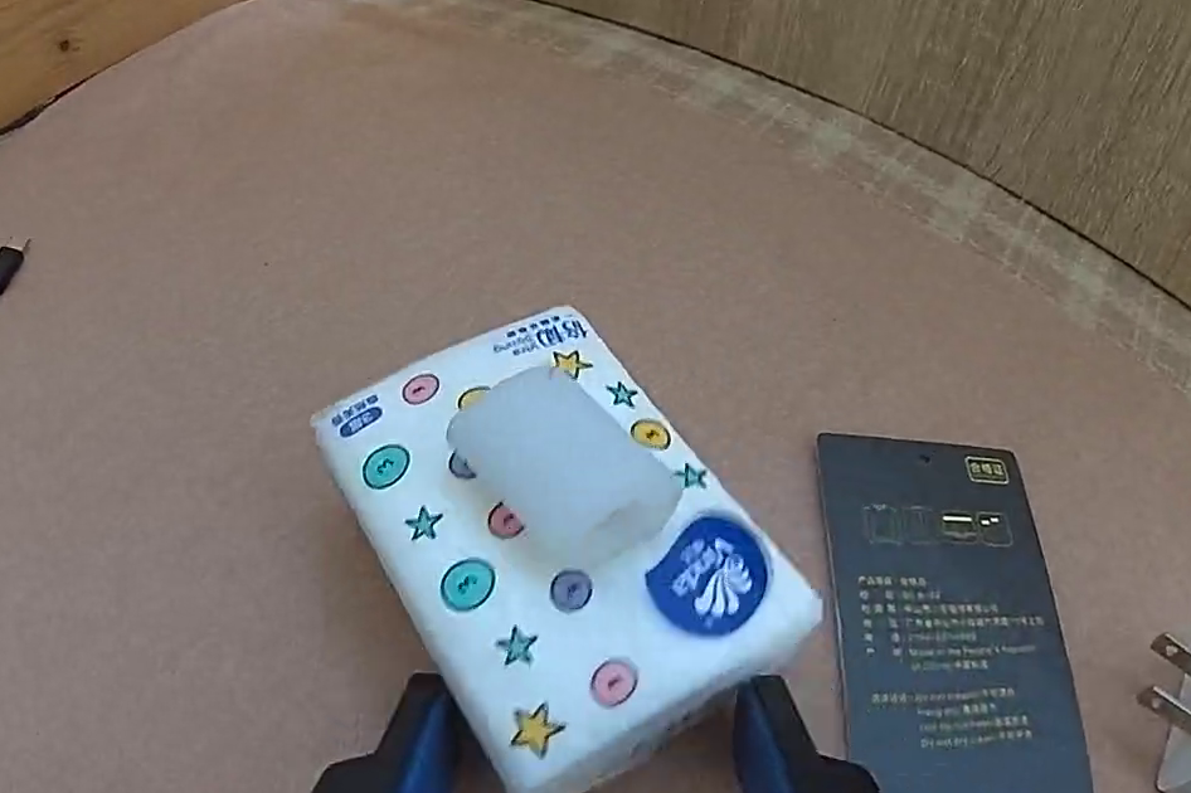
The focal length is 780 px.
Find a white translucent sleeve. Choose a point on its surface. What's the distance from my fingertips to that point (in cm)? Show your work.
Where the fingertips would meet: pixel (598, 708), depth: about 12.9 cm
White translucent sleeve: pixel (559, 486), depth: about 10.3 cm
Forward = object depth - fingertip depth = 10.3 - 12.9 = -2.6 cm
Right of the fingertips: about -0.5 cm
Down from the fingertips: about -3.8 cm
Distance = sqrt(forward^2 + right^2 + down^2) = sqrt((-2.6)^2 + (-0.5)^2 + (-3.8)^2) = 4.6 cm
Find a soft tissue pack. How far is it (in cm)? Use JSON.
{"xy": [565, 606], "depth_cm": 10.3}
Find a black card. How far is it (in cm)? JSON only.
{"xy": [956, 656], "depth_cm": 13.2}
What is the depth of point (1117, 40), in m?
0.17
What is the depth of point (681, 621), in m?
0.10
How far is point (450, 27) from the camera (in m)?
0.28
